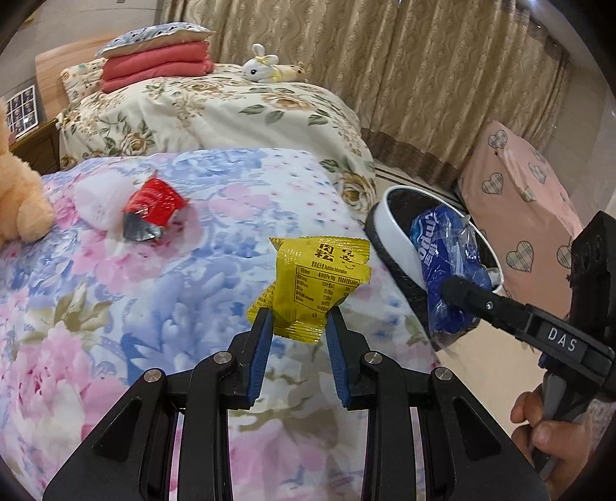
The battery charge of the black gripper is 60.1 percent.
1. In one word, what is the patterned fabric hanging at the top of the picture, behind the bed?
Curtain
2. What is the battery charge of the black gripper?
60.1 percent
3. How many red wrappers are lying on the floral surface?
There is one red wrapper on the floral surface.
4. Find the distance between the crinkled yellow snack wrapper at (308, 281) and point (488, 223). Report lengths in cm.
173 centimeters
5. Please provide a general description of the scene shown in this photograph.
The photograph shows a bedroom in which a black gripper is positioned over a surface covered with blue and pink floral fabric. Crumpled packaging is visible in the scene, including some at a round bin on the right. A bed with floral bedding stands in the background.
